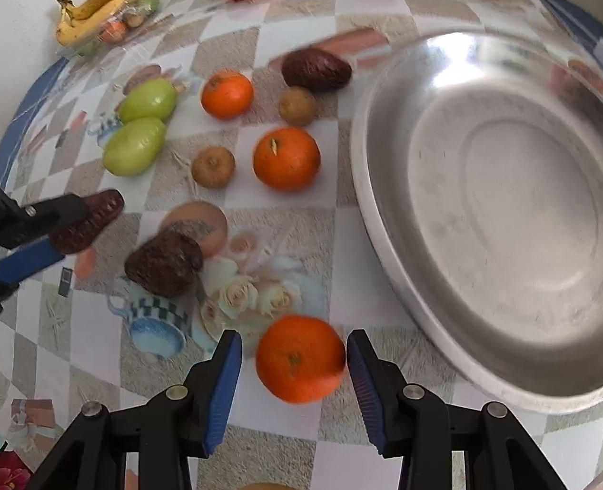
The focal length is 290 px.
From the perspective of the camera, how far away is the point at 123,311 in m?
0.16

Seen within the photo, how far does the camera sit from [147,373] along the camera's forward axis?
145 millimetres

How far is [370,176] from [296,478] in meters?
0.15

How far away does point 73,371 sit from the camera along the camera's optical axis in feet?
0.52

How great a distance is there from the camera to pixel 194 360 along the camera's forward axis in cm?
14.2

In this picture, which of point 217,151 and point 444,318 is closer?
point 444,318

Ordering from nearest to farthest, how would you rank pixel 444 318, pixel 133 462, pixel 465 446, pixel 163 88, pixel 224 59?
pixel 465 446 < pixel 444 318 < pixel 133 462 < pixel 163 88 < pixel 224 59

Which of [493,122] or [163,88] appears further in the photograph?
[163,88]

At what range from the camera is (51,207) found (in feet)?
0.33

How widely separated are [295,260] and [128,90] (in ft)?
0.83

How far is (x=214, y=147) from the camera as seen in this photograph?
0.512ft

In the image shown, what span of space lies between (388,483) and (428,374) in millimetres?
61

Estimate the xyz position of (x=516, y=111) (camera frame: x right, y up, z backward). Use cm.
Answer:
(14.6, 9.3, -14.3)

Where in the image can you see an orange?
[301, 358]

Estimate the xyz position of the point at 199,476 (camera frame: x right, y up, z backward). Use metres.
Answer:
(-0.058, -0.132, -0.121)

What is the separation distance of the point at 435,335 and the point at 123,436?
0.351ft

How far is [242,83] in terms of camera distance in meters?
0.16

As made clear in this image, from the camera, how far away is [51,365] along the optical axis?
16.4 cm
